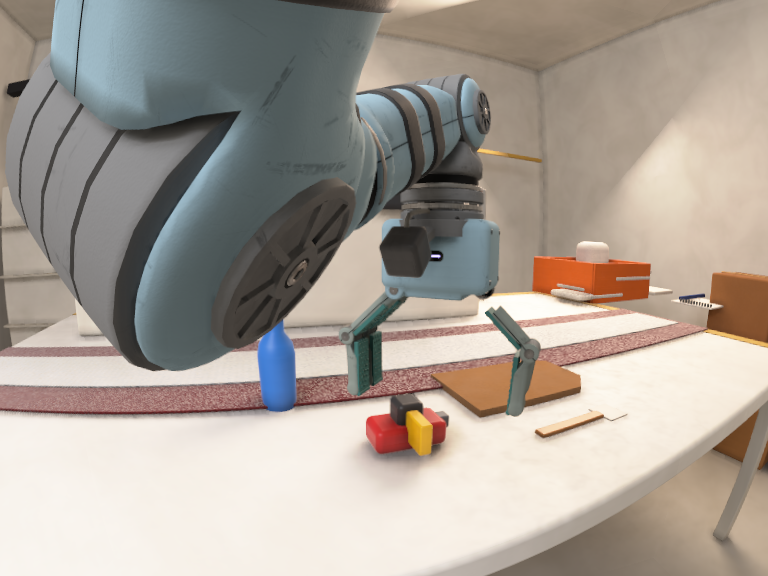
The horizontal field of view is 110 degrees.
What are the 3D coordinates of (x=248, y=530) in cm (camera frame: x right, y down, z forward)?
(-14.6, 26.0, 35.7)

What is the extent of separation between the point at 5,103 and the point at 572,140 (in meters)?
5.006

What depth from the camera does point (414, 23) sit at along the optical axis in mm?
2867

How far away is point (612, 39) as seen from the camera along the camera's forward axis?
2646 mm

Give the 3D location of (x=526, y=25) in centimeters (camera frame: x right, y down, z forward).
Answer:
(120.4, -221.8, 271.4)

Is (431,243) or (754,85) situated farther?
(754,85)

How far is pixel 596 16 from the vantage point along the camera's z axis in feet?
7.689

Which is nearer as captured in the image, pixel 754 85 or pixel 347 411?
pixel 347 411

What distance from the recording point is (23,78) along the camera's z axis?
203.3cm

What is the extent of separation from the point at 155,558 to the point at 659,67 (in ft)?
12.169

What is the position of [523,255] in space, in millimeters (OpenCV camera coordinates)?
(1411, -329, 3856)

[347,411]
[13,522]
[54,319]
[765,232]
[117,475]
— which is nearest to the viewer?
[13,522]

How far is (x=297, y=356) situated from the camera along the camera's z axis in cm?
94.3

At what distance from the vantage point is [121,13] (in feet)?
0.130

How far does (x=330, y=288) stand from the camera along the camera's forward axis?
129.8 cm

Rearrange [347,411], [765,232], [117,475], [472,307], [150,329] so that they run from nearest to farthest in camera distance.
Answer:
[150,329], [117,475], [347,411], [472,307], [765,232]

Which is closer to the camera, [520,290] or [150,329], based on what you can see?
[150,329]

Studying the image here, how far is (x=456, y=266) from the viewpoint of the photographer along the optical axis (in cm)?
27.5

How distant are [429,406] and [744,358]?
983 millimetres

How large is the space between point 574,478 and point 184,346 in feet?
1.730

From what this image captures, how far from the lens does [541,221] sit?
3.885 metres

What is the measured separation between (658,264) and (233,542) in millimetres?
3236

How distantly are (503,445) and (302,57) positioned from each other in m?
0.597
